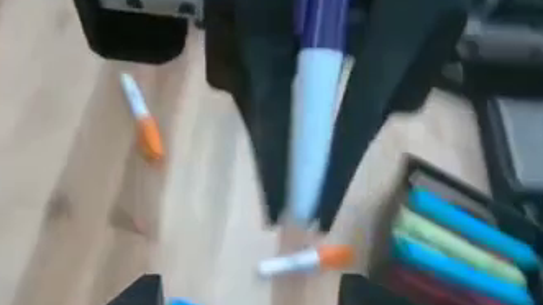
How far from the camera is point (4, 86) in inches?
15.91

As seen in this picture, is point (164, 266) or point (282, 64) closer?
point (282, 64)

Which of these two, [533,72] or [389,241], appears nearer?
[533,72]

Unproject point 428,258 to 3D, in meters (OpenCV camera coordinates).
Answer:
(0.120, 0.082, 0.423)

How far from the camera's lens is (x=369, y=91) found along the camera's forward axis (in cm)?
15.5

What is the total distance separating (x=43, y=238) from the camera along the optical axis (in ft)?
1.130

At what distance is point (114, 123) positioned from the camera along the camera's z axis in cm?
42.6

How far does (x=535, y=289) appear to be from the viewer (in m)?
0.459

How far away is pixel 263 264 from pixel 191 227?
62 mm

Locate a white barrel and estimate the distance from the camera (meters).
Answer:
(305,133), 0.147 meters

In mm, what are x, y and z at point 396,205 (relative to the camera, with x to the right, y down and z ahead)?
(99, 44, 447)

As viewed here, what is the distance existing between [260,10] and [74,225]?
0.254 metres

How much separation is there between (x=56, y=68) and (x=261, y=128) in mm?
342

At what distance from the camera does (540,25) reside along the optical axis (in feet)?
0.647

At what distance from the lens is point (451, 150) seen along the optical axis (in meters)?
0.582

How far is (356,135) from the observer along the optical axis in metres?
0.149

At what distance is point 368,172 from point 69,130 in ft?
0.886

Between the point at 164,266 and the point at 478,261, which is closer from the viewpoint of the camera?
the point at 164,266
